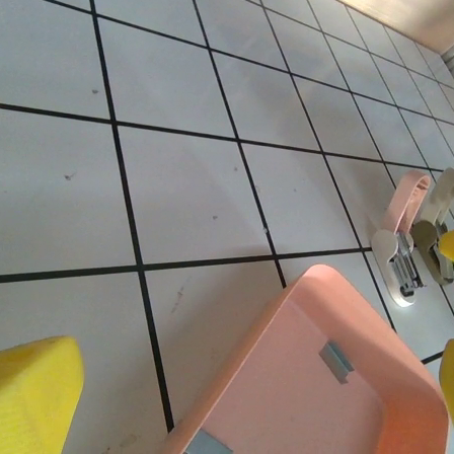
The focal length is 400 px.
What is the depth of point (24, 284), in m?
0.19
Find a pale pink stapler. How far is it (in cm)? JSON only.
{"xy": [393, 245], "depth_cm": 33.9}
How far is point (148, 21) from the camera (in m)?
0.33
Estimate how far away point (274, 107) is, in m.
0.37
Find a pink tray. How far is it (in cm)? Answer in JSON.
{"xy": [276, 398], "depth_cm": 23.1}
